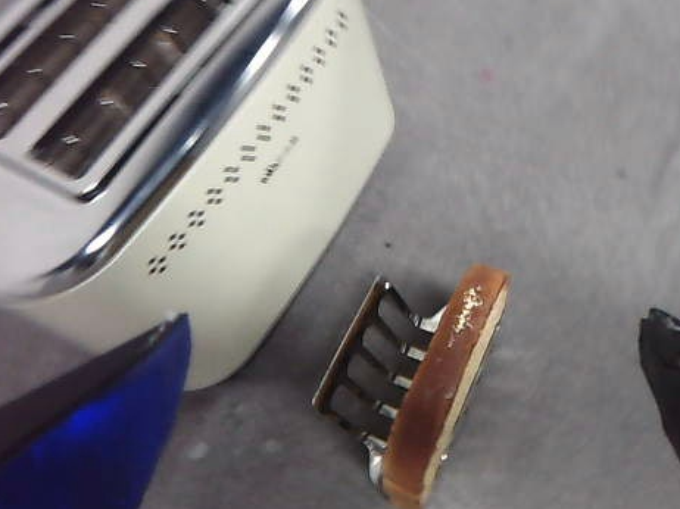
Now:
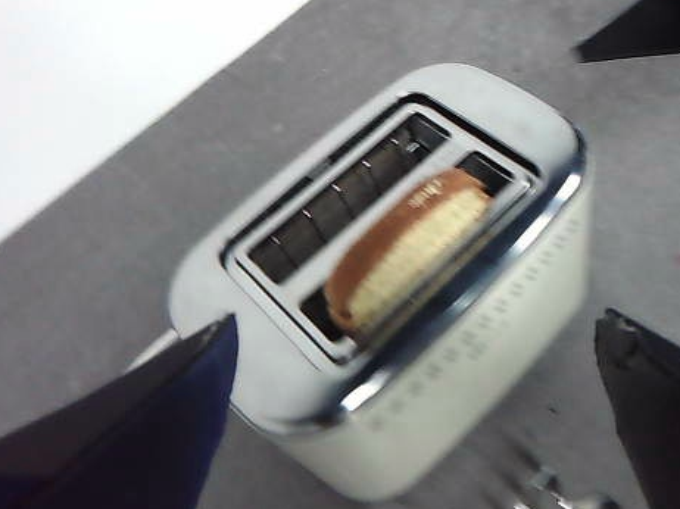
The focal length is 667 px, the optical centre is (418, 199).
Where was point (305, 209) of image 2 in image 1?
[22, 60]
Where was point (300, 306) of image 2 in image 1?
[29, 152]
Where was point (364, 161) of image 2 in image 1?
[92, 1]
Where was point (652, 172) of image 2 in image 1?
[445, 1]
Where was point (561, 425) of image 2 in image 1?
[397, 257]
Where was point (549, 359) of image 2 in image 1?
[375, 199]
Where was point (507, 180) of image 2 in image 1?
out of view
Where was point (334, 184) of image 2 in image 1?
[56, 30]
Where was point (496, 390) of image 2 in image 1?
[317, 233]
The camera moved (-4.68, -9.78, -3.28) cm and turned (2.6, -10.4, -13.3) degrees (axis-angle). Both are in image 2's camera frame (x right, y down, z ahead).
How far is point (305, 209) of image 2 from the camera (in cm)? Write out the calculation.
Same point in image 1: (22, 60)
Lens distortion: small
With the camera's turn undone = (22, 60) rotated by (-2.6, 10.4, 13.3) degrees = (208, 35)
Parallax in y = 35 - 209 = -174 px
Pixels from centre = 35 - 199 = -164 px
Depth = (focal length * move down - pixels from centre * move ahead) / parallax = (667 * (-9.78) - (-164) * (-3.28)) / (-174) = (-6523.26 - 537.92) / (-174) = -7061.18 / (-174) = 40.6 cm
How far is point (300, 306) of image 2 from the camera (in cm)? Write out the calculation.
Same point in image 1: (29, 152)
Lens distortion: small
With the camera's turn undone = (29, 152) rotated by (-2.6, 10.4, 13.3) degrees = (193, 117)
Parallax in y = 117 - 306 = -189 px
Pixels from centre = 117 - 199 = -82 px
Depth = (focal length * move down - pixels from centre * move ahead) / parallax = (667 * (-9.78) - (-82) * (-3.28)) / (-189) = (-6523.26 - 268.96) / (-189) = -6792.22 / (-189) = 35.9 cm
